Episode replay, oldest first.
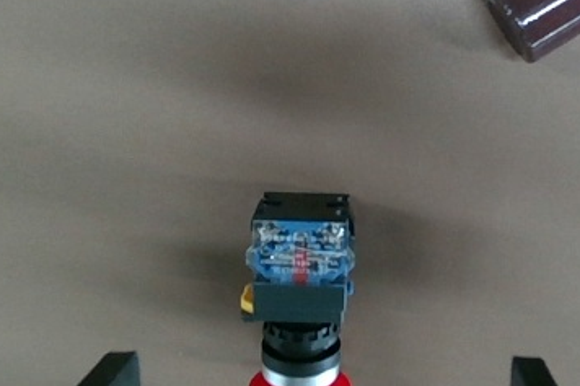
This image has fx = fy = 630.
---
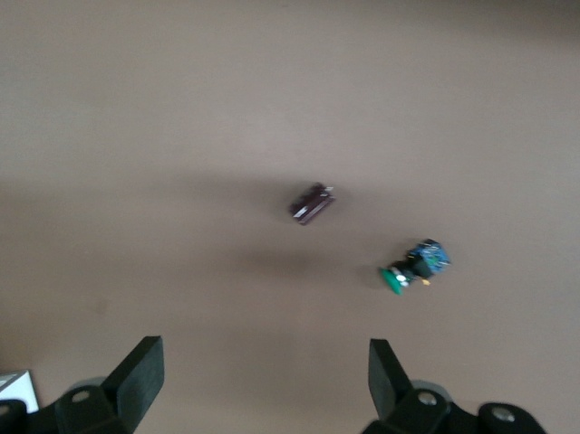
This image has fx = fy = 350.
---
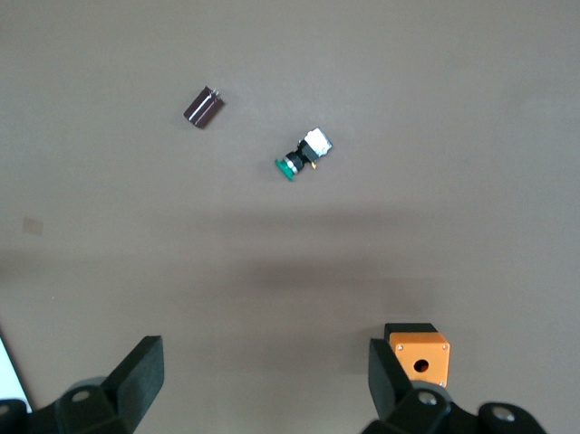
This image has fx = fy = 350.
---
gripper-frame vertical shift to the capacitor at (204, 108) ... up 17.3 cm
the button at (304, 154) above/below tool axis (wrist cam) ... up 11.0 cm
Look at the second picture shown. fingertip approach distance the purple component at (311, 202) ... 26.4 cm
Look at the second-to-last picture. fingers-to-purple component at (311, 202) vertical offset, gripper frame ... up 4.8 cm
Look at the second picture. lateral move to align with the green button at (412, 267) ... right 16.3 cm
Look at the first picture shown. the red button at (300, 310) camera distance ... 21.9 cm
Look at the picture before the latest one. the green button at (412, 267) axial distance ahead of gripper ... 26.8 cm
